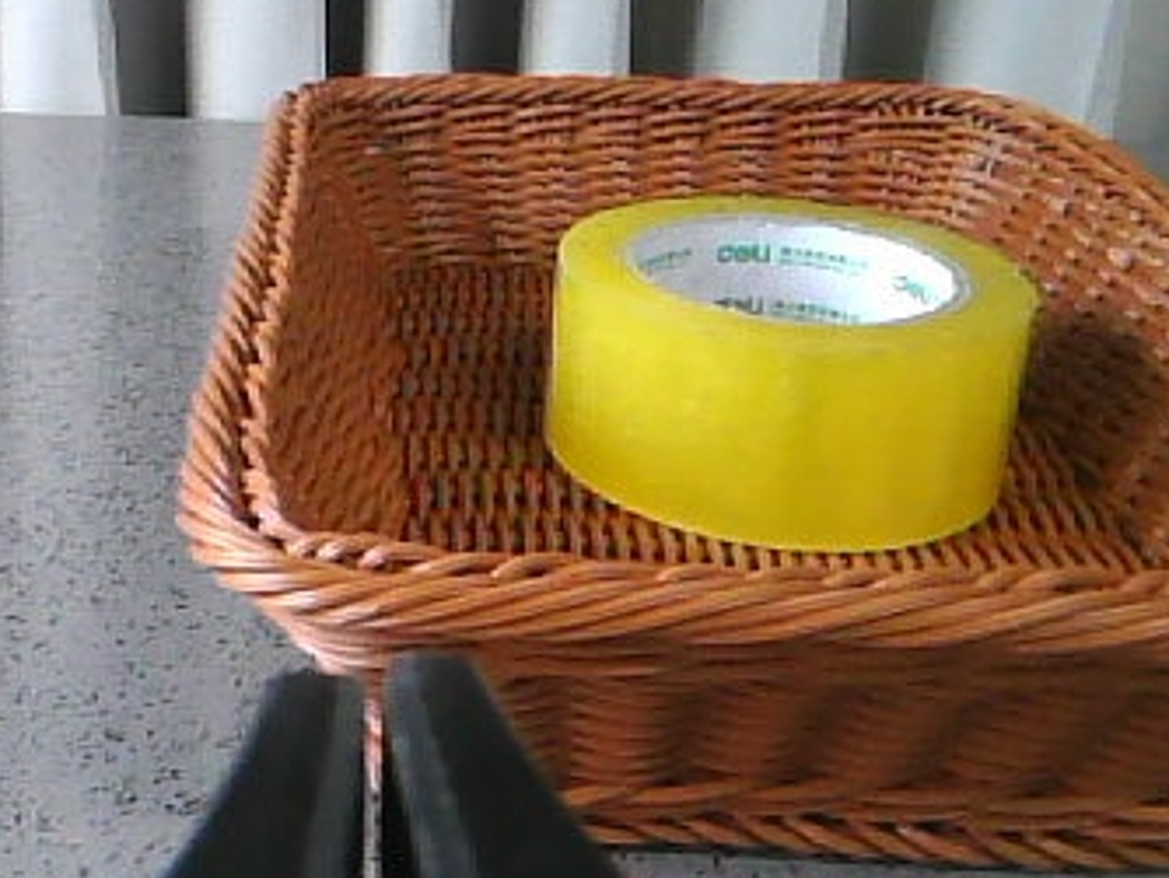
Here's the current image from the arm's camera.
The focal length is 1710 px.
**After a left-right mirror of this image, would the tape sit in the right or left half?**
left

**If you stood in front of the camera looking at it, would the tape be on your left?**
yes

